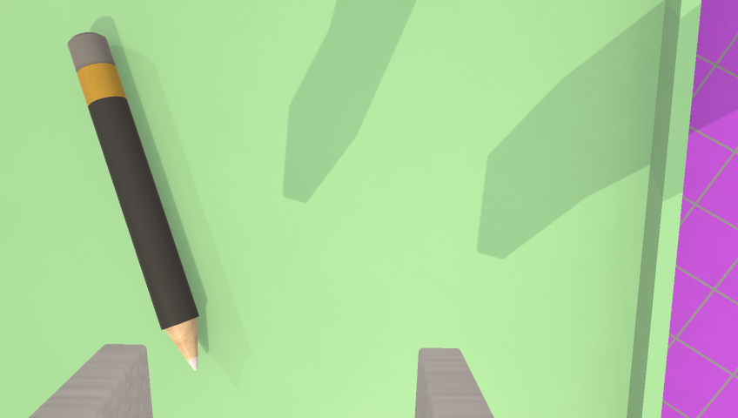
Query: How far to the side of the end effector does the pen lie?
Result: 4.4cm to the left
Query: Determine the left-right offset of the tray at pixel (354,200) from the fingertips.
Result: 1.1cm to the right
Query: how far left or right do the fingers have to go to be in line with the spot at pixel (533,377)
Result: 5.1cm to the right
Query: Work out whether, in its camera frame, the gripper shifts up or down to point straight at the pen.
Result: up
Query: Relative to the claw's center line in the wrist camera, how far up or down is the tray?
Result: 1.9cm up
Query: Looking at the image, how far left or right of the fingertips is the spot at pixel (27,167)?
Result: 8.4cm to the left
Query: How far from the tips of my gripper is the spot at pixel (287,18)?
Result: approximately 9.0cm
